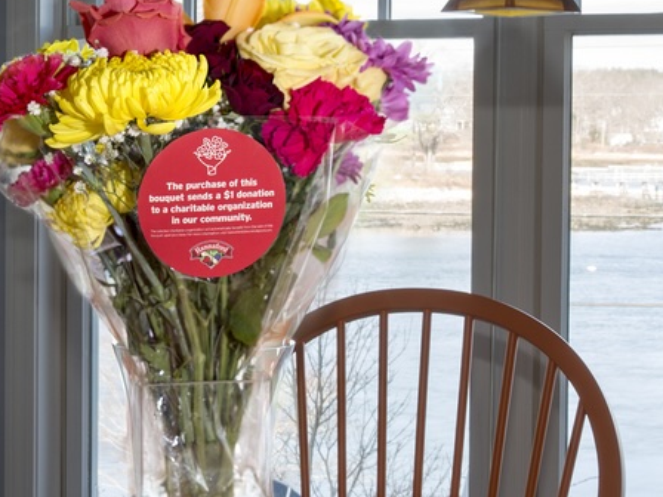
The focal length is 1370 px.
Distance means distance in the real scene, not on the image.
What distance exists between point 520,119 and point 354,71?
5.17 ft

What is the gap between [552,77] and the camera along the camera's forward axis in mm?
2631

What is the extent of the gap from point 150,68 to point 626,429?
70.9 inches

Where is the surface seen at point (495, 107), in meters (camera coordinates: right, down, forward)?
(0.31, -0.27, 2.68)

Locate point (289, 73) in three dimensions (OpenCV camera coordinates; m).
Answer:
(-0.03, -0.14, 1.09)

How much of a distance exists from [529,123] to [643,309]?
415mm

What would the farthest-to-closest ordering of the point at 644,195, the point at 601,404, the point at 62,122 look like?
the point at 644,195
the point at 601,404
the point at 62,122

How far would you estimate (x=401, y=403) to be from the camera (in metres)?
2.78

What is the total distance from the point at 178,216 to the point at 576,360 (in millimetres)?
845

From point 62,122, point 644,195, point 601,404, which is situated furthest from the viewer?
point 644,195

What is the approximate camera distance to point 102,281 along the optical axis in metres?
1.10

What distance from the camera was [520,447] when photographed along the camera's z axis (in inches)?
103

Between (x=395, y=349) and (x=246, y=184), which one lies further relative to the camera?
(x=395, y=349)

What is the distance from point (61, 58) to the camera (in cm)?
108

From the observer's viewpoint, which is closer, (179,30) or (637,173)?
(179,30)

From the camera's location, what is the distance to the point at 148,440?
3.61 feet

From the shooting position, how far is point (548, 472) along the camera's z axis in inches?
104

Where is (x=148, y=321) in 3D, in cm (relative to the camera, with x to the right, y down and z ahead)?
(-15, 6, 110)

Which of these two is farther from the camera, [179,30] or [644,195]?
[644,195]

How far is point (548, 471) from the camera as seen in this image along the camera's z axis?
8.71 ft

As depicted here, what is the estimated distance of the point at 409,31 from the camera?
2.76 metres

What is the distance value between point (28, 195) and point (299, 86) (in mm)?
235

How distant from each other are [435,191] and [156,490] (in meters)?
1.71
